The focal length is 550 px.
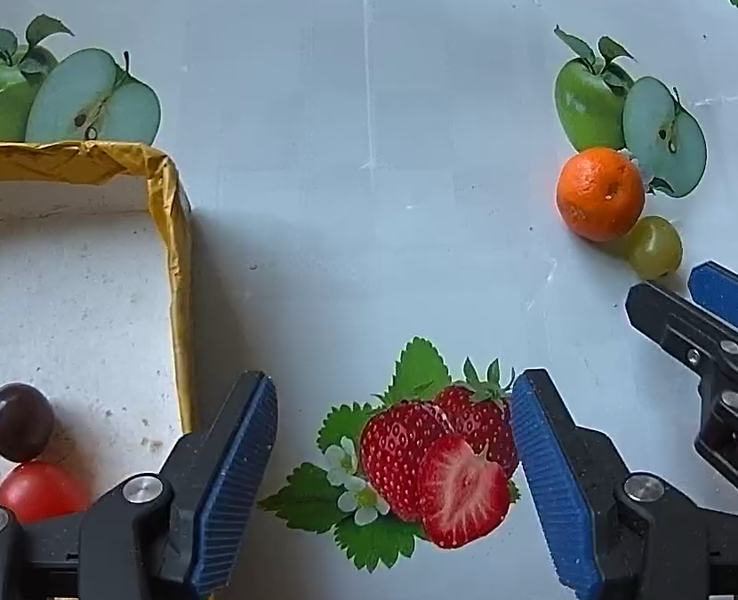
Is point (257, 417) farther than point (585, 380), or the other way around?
point (585, 380)

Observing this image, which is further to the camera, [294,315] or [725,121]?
[725,121]

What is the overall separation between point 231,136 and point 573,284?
0.14m

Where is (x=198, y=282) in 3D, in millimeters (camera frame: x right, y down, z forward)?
(-59, -5, 183)

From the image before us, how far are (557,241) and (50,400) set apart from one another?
0.649 ft

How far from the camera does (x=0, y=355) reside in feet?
0.54

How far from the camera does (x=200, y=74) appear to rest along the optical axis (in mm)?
188

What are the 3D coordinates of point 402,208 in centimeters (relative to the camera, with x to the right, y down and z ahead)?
(1.2, -3.3, 19.8)

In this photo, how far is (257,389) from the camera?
0.374ft

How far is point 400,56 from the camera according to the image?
7.93 inches

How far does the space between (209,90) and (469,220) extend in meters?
0.11

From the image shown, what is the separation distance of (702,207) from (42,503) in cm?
28.8

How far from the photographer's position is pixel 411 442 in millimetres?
182

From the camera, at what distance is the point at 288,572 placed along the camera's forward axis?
0.17 meters

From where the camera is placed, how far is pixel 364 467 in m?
0.18

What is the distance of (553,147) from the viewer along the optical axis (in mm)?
211

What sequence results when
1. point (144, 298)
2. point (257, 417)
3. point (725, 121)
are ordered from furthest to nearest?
point (725, 121) > point (144, 298) > point (257, 417)

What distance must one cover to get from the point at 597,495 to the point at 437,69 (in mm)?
177

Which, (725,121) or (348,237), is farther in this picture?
(725,121)

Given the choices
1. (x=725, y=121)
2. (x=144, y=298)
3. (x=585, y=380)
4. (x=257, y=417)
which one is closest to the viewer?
(x=257, y=417)

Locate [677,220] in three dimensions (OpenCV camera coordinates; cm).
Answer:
(13.9, -3.3, 21.8)

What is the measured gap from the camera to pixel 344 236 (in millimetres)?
193

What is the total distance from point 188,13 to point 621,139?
0.630 ft
